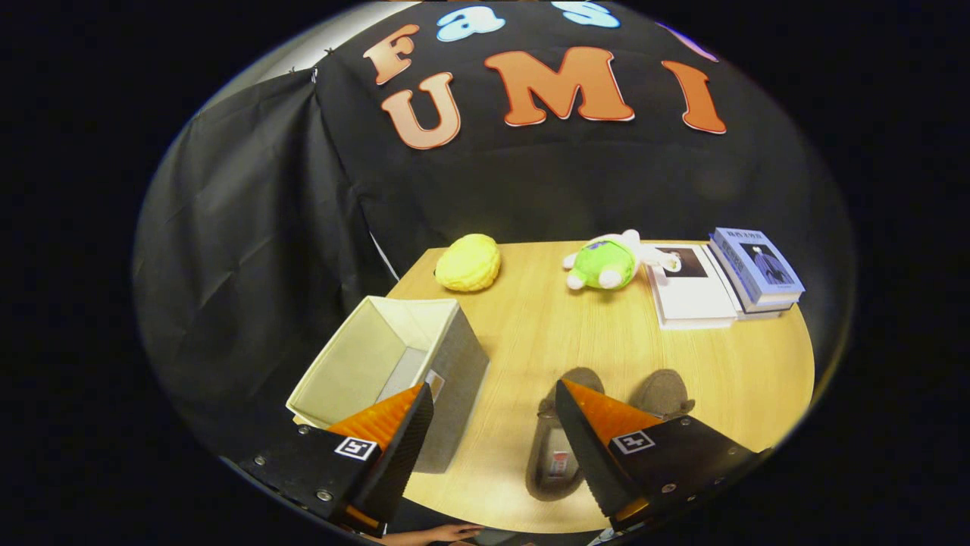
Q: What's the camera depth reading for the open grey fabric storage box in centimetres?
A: approximately 45.1 cm
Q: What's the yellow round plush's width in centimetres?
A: approximately 15.1 cm
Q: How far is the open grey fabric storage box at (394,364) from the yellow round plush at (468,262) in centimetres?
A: approximately 29.7 cm
